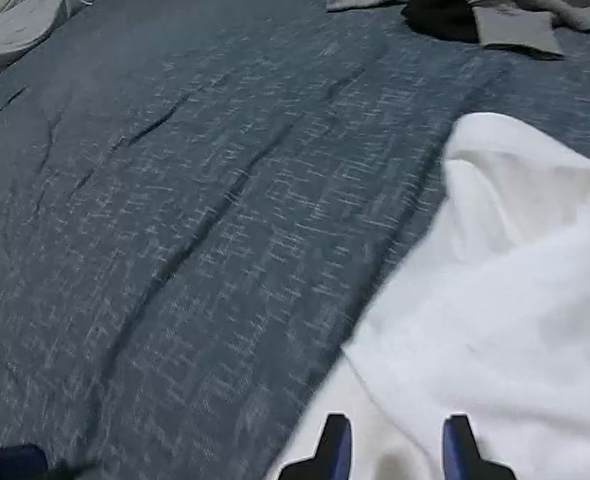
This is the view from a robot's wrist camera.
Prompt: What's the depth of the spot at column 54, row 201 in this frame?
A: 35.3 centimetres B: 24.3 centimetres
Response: A

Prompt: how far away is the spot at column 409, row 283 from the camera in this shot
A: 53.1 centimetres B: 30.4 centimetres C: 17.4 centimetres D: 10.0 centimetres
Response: C

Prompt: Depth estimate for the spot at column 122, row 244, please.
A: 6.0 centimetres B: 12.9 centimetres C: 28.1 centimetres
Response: C

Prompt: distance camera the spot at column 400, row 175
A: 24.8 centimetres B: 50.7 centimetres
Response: A

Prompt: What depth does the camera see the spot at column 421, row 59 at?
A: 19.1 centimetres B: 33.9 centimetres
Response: B

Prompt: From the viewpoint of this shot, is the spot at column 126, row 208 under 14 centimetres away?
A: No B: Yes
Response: A

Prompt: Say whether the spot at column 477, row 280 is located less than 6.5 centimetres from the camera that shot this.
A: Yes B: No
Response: B

